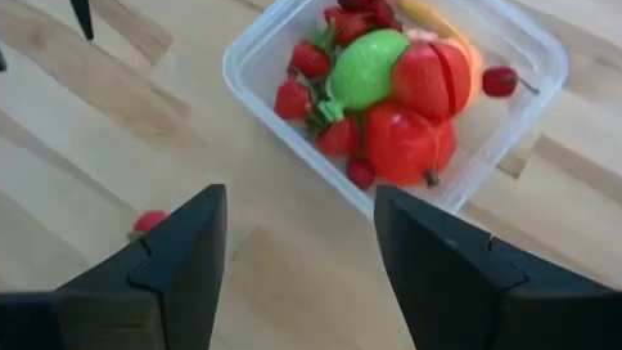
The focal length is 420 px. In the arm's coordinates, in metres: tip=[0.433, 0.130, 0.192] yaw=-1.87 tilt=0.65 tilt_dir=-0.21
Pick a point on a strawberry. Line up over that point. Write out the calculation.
Strawberry: pixel (338, 140)
Where the gripper would land: (307, 235)
Offset right in the picture ≈ 0.022 m
Offset up in the picture ≈ 0.062 m
Picture right, in the arm's axes = (cos(yaw), sin(yaw)) = (cos(-1.87), sin(-1.87)) = (-0.295, -0.956)
Picture up, in the arm's axes = (-sin(yaw), cos(yaw)) = (0.956, -0.295)
Move = offset right * picture right + offset up * picture up = 0.022 * (-0.295, -0.956) + 0.062 * (0.956, -0.295) = (0.053, -0.039) m
Goal = tip + move = (0.433, 0.130) + (0.053, -0.039) = (0.486, 0.091) m
Distance to move = sqrt(0.053^2 + (-0.039)^2) = 0.066 m
Lined up before moving (within 0.02 m)? 0.066 >= 0.02, so no
